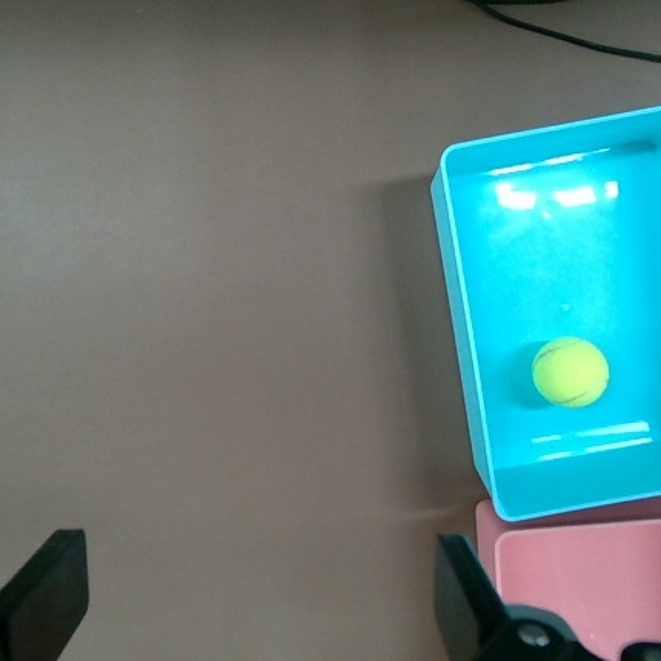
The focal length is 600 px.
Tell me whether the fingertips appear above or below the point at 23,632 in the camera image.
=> Above
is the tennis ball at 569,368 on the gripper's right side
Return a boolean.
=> True
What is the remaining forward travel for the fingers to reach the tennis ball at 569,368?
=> 36.6 centimetres
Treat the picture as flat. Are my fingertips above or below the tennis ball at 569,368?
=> Below
